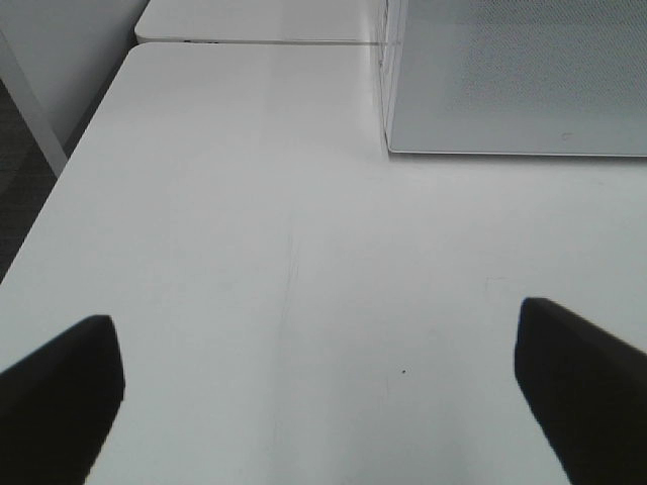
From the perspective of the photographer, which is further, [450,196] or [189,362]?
[450,196]

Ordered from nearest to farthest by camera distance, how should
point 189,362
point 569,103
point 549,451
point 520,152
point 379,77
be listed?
point 549,451 → point 189,362 → point 569,103 → point 520,152 → point 379,77

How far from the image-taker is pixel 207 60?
69.3cm

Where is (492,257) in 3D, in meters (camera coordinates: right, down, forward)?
(0.157, 0.034, 0.459)

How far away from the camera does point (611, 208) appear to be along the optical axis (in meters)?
0.499

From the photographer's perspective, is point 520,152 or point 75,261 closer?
point 75,261

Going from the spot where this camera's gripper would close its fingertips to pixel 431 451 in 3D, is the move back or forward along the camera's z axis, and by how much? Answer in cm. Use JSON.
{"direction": "forward", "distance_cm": 22.5}

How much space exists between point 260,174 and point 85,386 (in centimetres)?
44.2

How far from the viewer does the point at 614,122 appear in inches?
19.57

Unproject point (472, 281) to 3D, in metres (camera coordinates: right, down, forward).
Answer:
(0.133, 0.054, 0.442)

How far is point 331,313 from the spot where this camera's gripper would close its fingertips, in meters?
0.303

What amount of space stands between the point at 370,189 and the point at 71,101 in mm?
398

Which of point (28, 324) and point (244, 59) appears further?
point (244, 59)

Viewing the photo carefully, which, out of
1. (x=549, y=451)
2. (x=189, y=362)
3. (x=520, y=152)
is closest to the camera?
(x=549, y=451)

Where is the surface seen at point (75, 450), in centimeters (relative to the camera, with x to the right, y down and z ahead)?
(-4.9, 4.6, 10.0)

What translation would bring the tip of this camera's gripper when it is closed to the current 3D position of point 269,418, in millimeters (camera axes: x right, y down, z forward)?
(-38, 112, 241)

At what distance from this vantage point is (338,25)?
2.464ft

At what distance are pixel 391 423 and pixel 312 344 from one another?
8.5 cm

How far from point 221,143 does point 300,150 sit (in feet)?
0.299

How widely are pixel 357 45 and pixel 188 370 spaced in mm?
513

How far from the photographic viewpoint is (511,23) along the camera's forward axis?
0.429 metres

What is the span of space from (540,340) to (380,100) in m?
0.545

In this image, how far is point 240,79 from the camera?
0.660 meters

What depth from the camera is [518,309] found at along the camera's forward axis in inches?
16.60

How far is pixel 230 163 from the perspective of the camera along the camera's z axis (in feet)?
1.805

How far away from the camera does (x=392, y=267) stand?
453 mm

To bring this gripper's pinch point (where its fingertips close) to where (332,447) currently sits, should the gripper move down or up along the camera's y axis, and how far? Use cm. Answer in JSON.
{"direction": "down", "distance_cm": 12.5}
